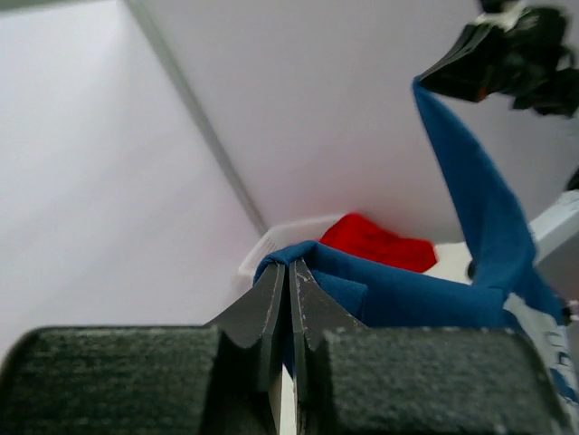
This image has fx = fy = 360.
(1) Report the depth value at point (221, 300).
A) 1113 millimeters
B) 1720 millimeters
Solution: A)
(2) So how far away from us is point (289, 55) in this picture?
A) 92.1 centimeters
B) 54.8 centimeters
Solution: A)
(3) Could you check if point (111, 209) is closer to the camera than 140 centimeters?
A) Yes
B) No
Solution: A)
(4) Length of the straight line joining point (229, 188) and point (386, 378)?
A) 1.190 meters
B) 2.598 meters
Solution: A)
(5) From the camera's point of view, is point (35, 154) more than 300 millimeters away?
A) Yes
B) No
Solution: A)
